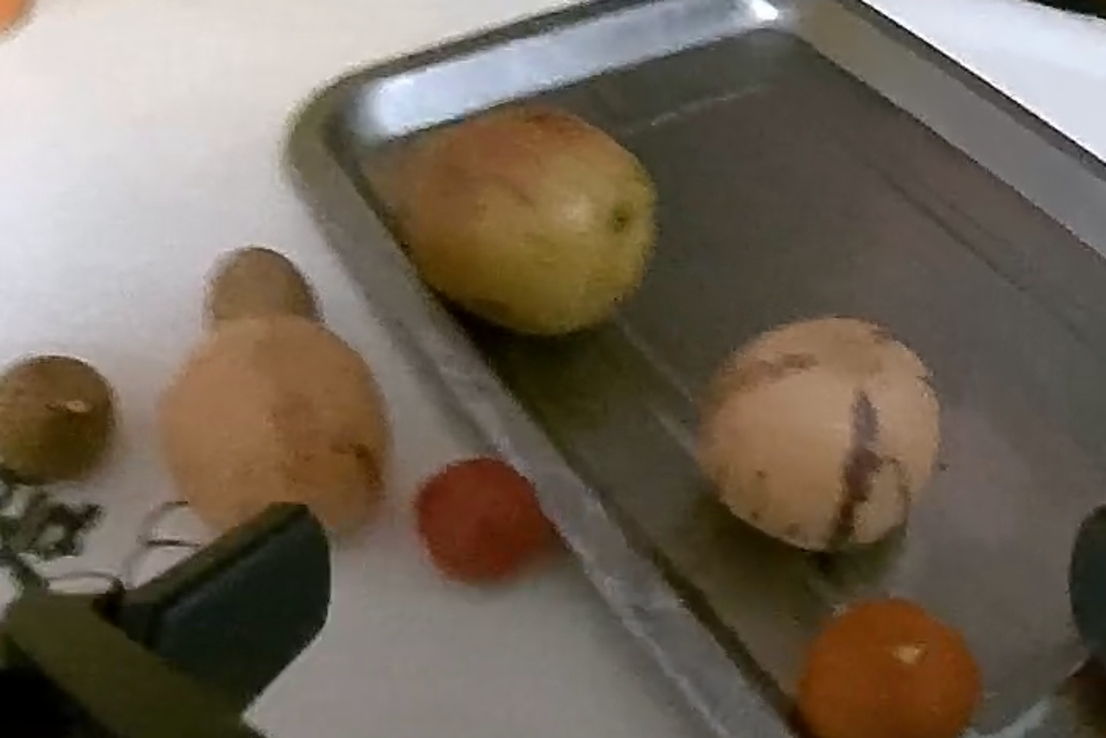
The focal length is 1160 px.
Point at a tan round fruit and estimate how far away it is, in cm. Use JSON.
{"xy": [824, 417], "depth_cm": 21.5}
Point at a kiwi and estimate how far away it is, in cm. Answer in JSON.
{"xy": [49, 409], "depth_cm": 20.4}
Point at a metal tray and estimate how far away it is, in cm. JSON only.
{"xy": [832, 170], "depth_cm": 34.6}
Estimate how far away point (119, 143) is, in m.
0.318
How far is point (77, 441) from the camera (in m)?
0.210
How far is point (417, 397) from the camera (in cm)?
25.6
